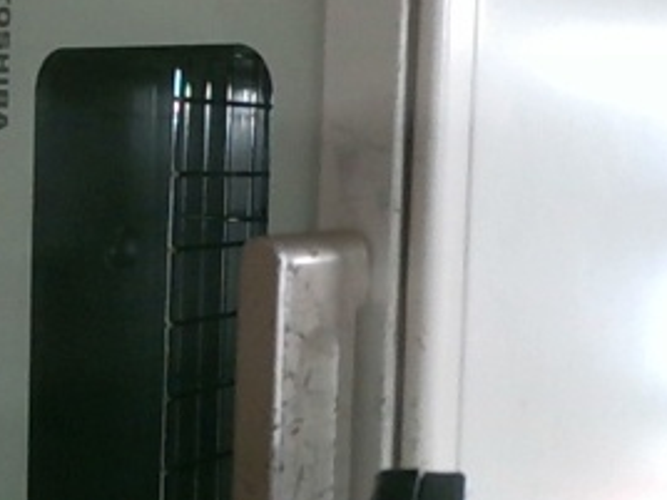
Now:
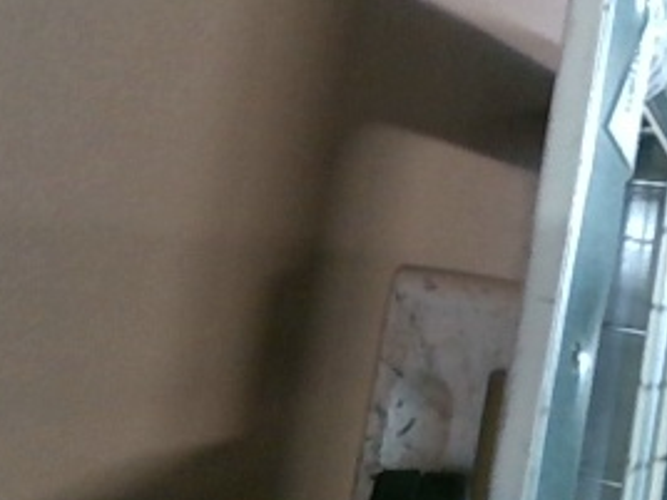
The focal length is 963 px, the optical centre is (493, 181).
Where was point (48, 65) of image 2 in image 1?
out of view
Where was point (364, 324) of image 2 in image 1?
out of view
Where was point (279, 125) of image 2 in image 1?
out of view
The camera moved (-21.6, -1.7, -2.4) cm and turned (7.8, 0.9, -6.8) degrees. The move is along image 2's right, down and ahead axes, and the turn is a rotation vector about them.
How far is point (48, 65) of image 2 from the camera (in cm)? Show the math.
In image 1: out of view, so can't triangulate
Estimated depth ≈ 15.3 cm
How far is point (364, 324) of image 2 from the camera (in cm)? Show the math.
In image 1: out of view, so can't triangulate
Estimated depth ≈ 23.2 cm
